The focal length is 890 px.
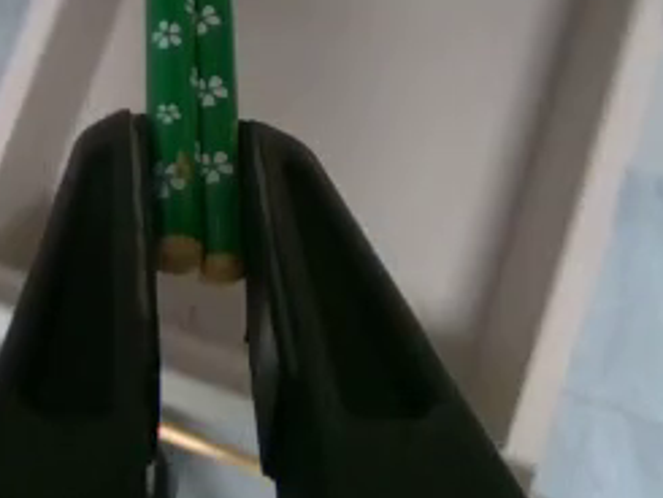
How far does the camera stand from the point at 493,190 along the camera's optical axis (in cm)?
65.0

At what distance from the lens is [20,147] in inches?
19.09

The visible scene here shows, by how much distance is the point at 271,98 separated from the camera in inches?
25.27

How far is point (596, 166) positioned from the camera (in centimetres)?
51.7

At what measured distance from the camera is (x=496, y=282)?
647 millimetres

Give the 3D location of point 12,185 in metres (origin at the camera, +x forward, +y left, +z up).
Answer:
(0.489, 0.184, 0.036)

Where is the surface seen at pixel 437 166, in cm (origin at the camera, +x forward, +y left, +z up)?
(65.1, -7.0, 5.9)

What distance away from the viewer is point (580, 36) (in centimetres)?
63.4

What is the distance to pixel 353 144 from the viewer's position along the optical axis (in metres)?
0.649

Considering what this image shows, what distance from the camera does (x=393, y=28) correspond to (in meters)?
0.650

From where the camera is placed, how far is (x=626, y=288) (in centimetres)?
102.1

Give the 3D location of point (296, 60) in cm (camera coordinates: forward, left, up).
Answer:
(64.7, 2.6, 13.7)
